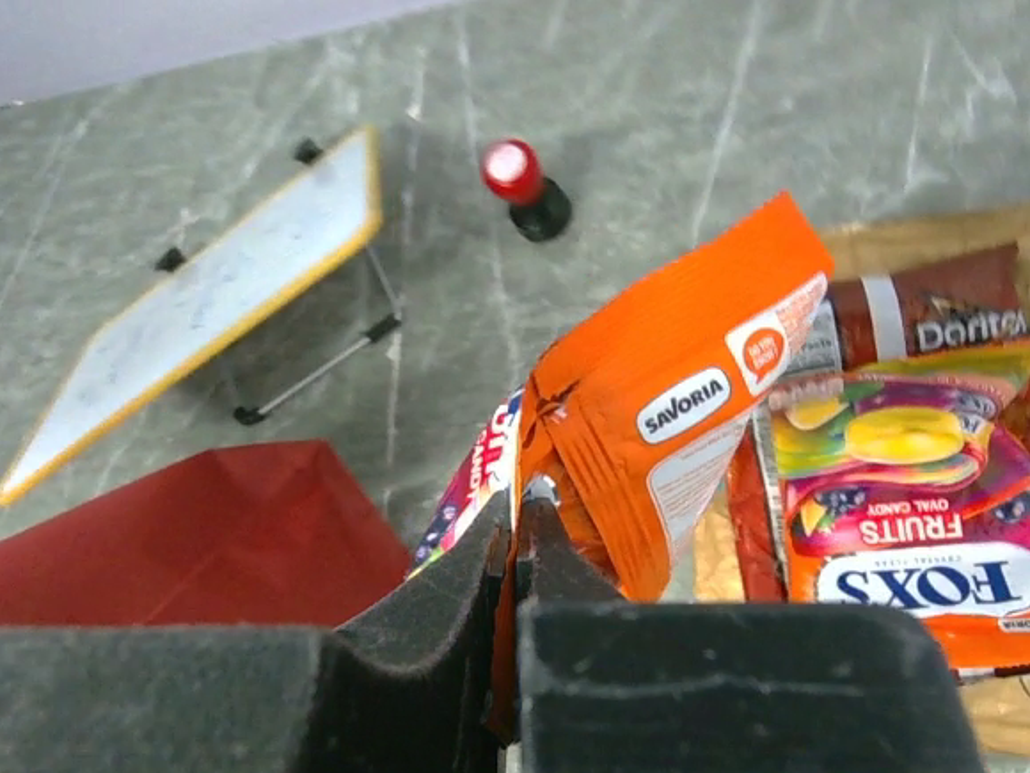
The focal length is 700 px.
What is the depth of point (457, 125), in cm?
53.0
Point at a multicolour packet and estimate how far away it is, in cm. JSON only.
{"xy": [920, 510], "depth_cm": 33.3}
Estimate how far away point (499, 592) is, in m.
0.092
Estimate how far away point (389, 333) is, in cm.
51.5
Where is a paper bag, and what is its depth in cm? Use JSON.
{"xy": [261, 533], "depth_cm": 38.4}
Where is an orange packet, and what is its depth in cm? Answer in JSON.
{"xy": [636, 404], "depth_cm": 16.9}
